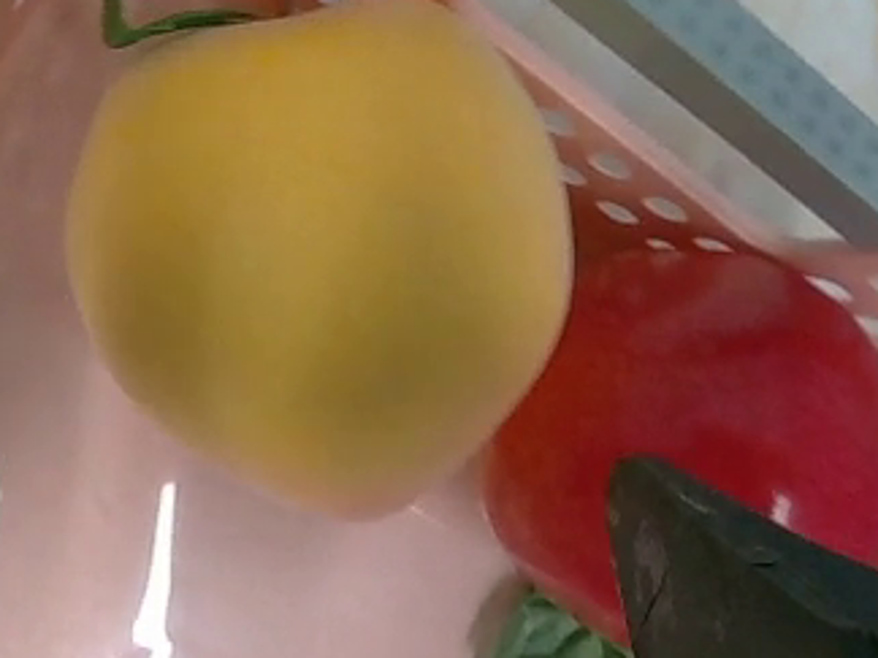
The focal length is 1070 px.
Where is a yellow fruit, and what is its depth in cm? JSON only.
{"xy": [318, 209], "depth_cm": 14.3}
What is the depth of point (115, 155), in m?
0.155
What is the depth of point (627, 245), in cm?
22.1
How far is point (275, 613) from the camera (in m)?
0.225
